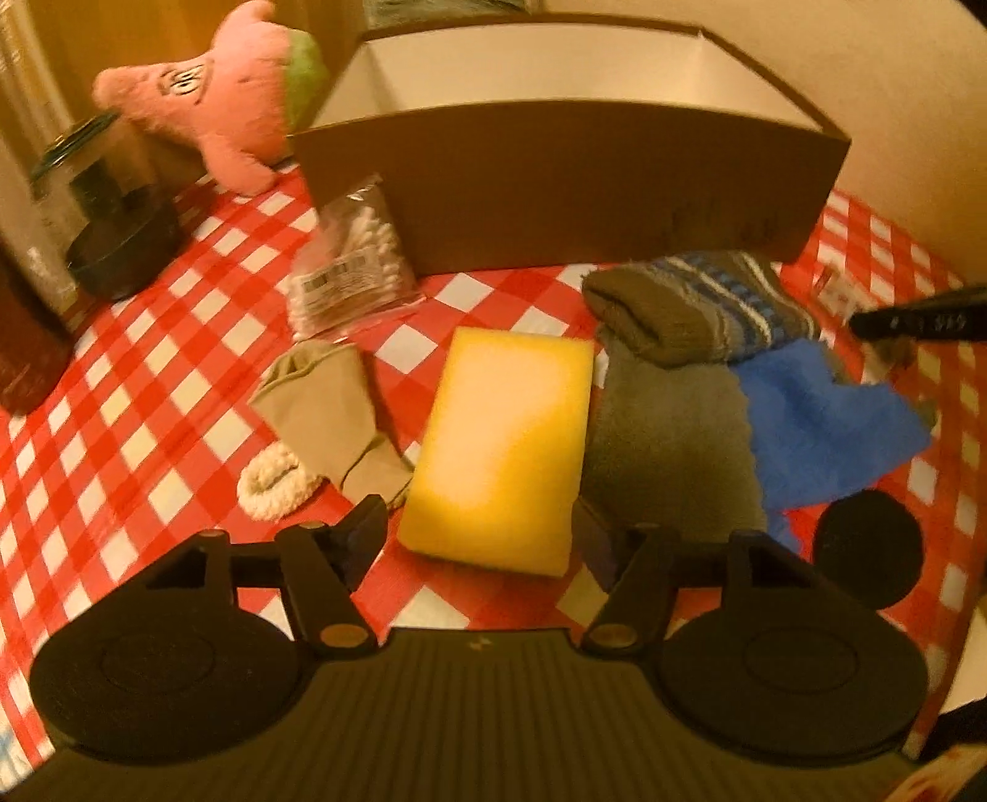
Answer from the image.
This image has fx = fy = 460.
Prompt: Is the strip of image to the left of the crumpled blue cloth at (820, 425) narrower than the strip to its right?
Response: no

Prompt: The cream fuzzy scrunchie would vanish from the frame earliest under a pan in which direction, right or left?
Response: right

Prompt: If the goal is to get the cream fuzzy scrunchie farther from the photo's vertical midline, should I tap its left or right side?
Response: right

Prompt: If a hand at the photo's centre retreats from the grey cloth at (673, 444), does it go left or right?
Response: left

Prompt: Drag the crumpled blue cloth at (820, 425) horizontally toward the nearest side edge of the frame. Which of its sides is at the back, left or right?
Response: left

